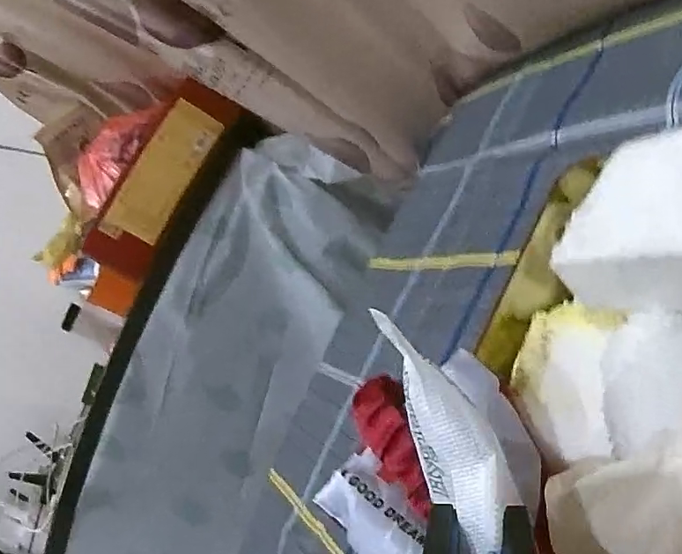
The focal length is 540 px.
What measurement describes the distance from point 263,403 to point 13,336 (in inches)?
27.74

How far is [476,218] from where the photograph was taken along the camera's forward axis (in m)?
0.401

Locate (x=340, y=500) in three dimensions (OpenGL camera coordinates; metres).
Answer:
(-0.002, -0.086, -0.199)

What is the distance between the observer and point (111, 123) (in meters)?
0.943

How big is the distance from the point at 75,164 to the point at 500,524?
1228mm

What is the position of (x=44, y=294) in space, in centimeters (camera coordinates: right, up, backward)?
(-71.3, -0.6, -115.9)

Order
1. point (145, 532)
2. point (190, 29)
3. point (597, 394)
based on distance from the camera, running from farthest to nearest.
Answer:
1. point (145, 532)
2. point (190, 29)
3. point (597, 394)

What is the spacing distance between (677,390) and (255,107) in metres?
0.616

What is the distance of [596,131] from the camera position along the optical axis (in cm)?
32.4

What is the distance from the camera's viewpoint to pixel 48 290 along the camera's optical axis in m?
1.162

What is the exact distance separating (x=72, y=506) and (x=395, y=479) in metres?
0.818

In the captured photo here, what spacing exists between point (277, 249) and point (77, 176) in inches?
21.28

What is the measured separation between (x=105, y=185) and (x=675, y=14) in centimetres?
91.1

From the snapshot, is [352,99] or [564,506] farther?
[352,99]

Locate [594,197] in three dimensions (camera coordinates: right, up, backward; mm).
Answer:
(88, 31, -179)

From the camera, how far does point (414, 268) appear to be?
1.471ft

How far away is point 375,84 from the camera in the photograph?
1.955 ft

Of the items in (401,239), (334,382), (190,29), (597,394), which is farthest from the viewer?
(190,29)

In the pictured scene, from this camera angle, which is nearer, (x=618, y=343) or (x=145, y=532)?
(x=618, y=343)

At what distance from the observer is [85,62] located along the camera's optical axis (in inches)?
38.80

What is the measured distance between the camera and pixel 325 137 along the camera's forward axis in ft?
2.206

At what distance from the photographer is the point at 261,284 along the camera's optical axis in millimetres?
923

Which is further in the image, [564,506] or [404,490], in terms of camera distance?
[404,490]
